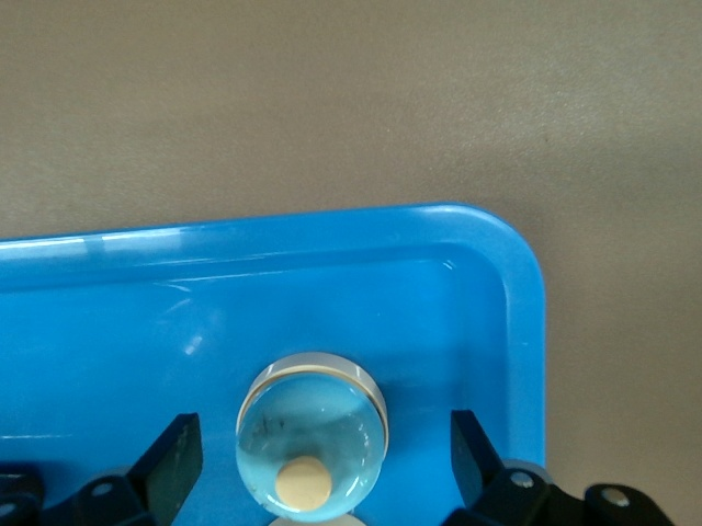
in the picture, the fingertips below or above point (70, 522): Above.
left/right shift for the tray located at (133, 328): 8 cm to the left.
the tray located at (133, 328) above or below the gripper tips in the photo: Above.
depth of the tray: 18 cm.
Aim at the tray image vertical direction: Up.
